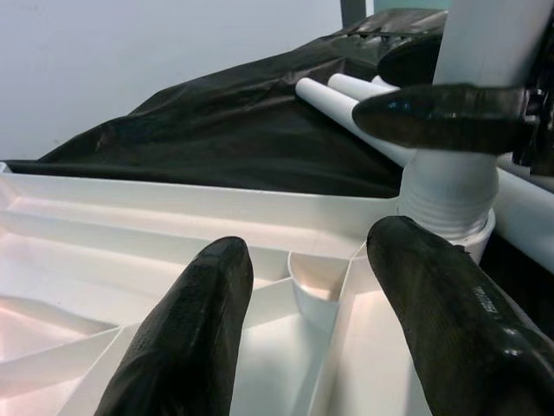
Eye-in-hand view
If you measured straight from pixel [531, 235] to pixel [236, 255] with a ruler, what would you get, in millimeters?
About 157 millimeters, straight-line.
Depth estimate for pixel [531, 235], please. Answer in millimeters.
Pixel [531, 235] sits about 169 millimeters away.
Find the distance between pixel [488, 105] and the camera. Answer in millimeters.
The depth is 125 millimeters.
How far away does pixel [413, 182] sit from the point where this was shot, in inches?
That's 6.9 inches.
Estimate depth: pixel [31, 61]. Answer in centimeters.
Estimated at 47.7 centimeters.
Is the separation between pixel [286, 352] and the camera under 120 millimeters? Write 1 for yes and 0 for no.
0
